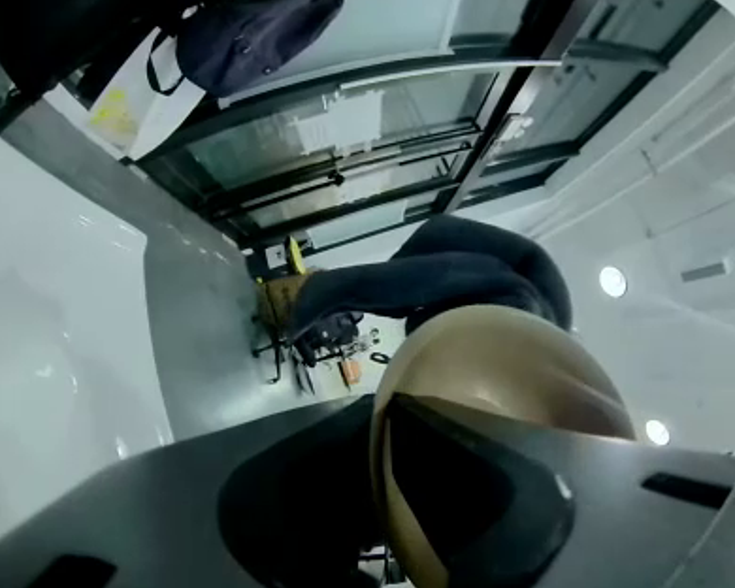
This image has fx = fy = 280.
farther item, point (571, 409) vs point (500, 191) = point (500, 191)
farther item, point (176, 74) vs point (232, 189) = point (232, 189)
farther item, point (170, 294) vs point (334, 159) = point (334, 159)
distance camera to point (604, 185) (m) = 2.96
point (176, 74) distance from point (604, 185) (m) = 4.50
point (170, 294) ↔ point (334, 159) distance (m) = 1.43
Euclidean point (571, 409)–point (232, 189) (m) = 2.27
